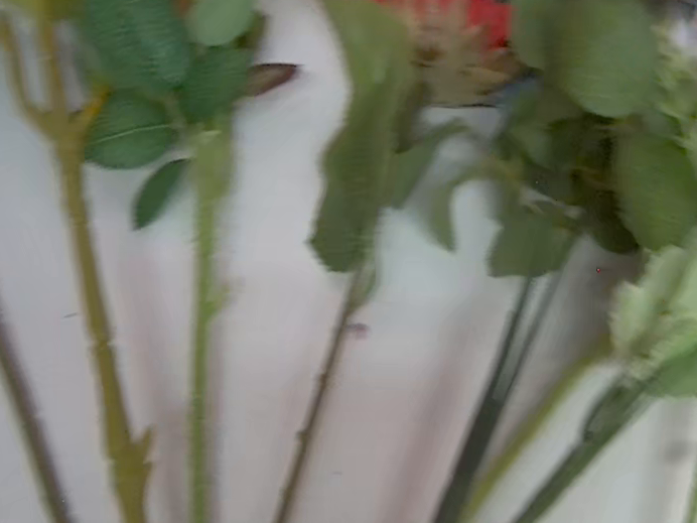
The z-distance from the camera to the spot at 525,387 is 27 centimeters.
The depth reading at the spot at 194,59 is 33 centimeters.
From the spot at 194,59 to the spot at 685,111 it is 21 centimeters.
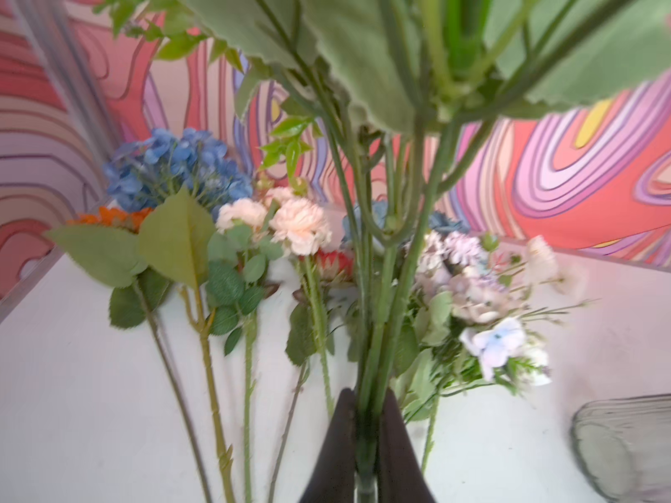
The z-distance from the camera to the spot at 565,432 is 32 centimeters.
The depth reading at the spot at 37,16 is 38 centimeters.
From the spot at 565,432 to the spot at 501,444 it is 9 centimeters.
